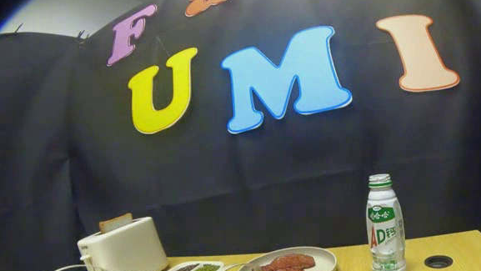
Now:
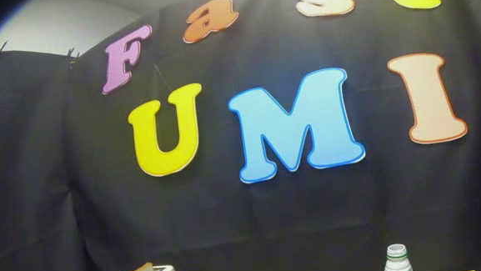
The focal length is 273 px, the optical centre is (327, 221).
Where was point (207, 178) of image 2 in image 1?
[196, 131]
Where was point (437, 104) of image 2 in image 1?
[426, 56]
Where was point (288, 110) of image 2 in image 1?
[276, 64]
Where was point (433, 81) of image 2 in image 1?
[422, 37]
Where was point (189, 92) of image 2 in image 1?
[186, 56]
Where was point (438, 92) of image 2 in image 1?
[428, 46]
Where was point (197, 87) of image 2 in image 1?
[194, 50]
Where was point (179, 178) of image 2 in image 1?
[170, 134]
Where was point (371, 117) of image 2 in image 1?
[359, 69]
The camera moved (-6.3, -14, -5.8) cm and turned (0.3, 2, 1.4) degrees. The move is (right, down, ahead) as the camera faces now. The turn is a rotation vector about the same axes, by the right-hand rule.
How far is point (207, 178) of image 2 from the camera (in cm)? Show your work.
Match in image 1: (196, 131)
Lens distortion: too large to triangulate
Depth by eye ≈ 73.6 cm
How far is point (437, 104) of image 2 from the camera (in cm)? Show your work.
Match in image 1: (426, 56)
Lens distortion: too large to triangulate
Depth by eye ≈ 62.1 cm
